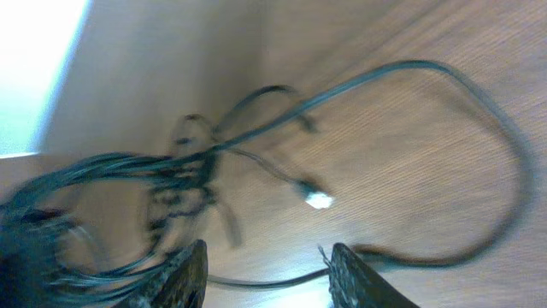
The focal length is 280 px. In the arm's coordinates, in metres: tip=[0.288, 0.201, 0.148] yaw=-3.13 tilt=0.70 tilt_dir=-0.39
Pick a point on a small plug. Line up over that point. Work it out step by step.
Small plug: at (318, 198)
Spot straight below the gripper: (395, 171)
Gap right in the image ≈ -0.065 m
Gap up in the image ≈ -0.034 m
Image right, in the arm's axes = (cos(yaw), sin(yaw)) = (cos(-3.13), sin(-3.13)) = (-1.000, -0.012)
Image up, in the arm's axes = (-sin(yaw), cos(yaw)) = (0.012, -1.000)
Move = gap right × image right + gap up × image up = -0.065 × (-1.000, -0.012) + (-0.034) × (0.012, -1.000) = (0.065, 0.035) m
Goal = tip + move = (0.288, 0.201) + (0.065, 0.035) = (0.353, 0.236) m
Distance to move = √(0.065² + 0.035²) = 0.074 m
Lined up to begin with (within 0.02 m)? 0.074 ≥ 0.02, so no
